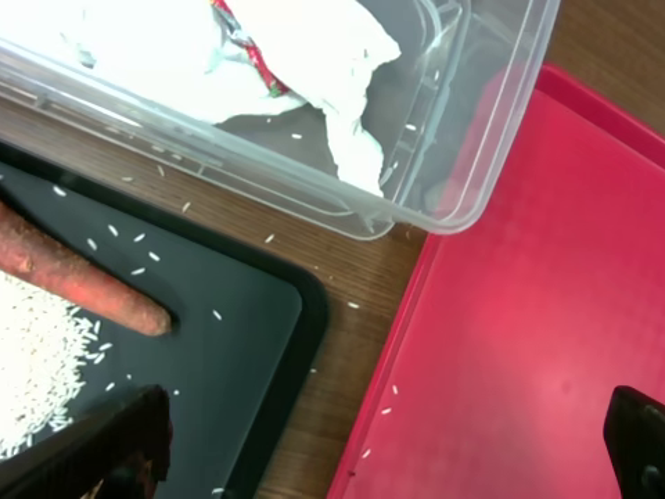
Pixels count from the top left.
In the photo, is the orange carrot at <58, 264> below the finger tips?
Nope.
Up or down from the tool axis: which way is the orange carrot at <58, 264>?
Down.
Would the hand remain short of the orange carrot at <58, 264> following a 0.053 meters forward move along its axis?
Yep.
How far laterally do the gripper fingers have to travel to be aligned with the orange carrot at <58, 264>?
0.16 meters to the left.
